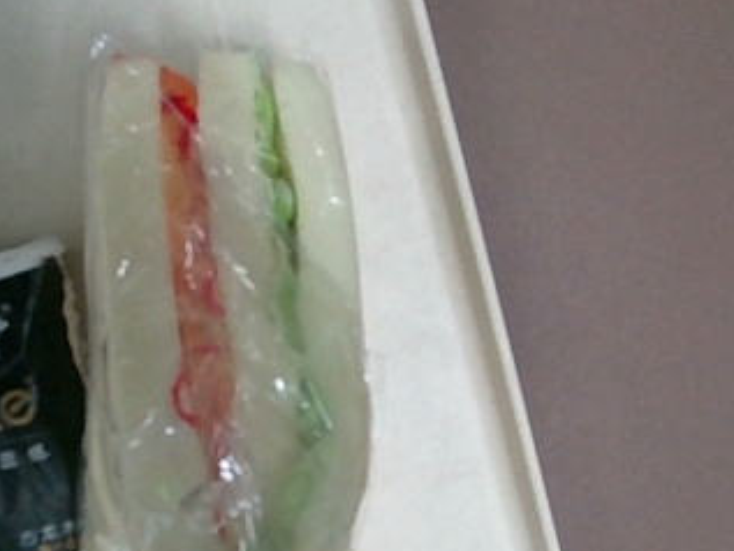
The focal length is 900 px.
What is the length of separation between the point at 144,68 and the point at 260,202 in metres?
0.036

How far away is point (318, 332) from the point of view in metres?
0.157

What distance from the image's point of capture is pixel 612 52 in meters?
0.247

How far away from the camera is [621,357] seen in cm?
25.9

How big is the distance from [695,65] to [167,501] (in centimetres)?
19.2

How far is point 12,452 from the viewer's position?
0.197 metres

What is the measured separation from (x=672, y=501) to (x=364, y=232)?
0.408 feet

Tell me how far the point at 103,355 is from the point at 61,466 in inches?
2.58

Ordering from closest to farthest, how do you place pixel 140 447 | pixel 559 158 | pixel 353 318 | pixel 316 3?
pixel 140 447
pixel 353 318
pixel 316 3
pixel 559 158

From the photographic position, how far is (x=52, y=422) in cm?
19.8

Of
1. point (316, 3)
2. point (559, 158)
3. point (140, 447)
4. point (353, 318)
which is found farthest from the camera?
point (559, 158)

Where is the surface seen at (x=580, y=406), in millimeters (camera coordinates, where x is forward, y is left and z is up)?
(258, -60, -38)

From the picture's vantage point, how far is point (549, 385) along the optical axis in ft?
0.840

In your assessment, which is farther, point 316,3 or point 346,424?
point 316,3

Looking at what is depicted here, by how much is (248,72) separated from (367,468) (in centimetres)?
8.2

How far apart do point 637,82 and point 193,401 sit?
0.165 meters

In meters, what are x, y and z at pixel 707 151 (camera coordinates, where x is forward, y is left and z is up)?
(0.257, -0.094, 0.034)

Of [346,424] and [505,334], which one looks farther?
[505,334]

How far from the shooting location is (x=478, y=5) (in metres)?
0.238

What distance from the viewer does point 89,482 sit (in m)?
0.149

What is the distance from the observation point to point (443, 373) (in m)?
0.247

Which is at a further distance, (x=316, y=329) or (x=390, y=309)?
(x=390, y=309)

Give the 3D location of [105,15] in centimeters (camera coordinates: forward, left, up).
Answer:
(21.7, 6.4, 6.4)
